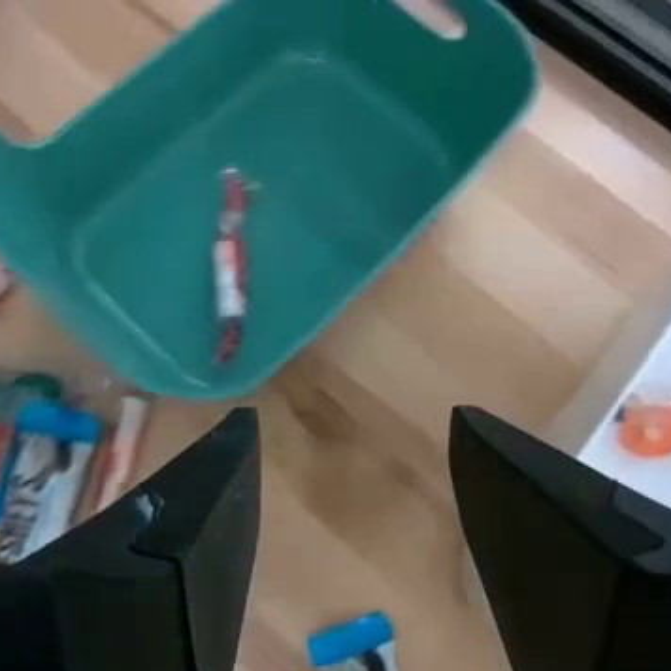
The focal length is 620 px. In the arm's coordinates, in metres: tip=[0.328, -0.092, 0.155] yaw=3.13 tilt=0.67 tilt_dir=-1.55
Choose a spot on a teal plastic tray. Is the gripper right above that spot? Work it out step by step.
Teal plastic tray: pixel (313, 93)
Where the gripper would land: (350, 493)
Error right in the image ≈ -0.015 m
Error up in the image ≈ 0.199 m
Image right, in the arm's axes = (cos(yaw), sin(yaw)) = (cos(3.13), sin(3.13)) = (-1.000, 0.012)
Image up, in the arm's axes = (-sin(yaw), cos(yaw)) = (-0.012, -1.000)
Move = error right × image right + error up × image up = -0.015 × (-1.000, 0.012) + 0.199 × (-0.012, -1.000) = (0.013, -0.199) m
Target = tip + move = (0.328, -0.092) + (0.013, -0.199) = (0.341, -0.291) m
Distance to move = √(0.013² + (-0.199)²) = 0.199 m
Lined up (within 0.02 m)? 0.199 ≥ 0.02, so no
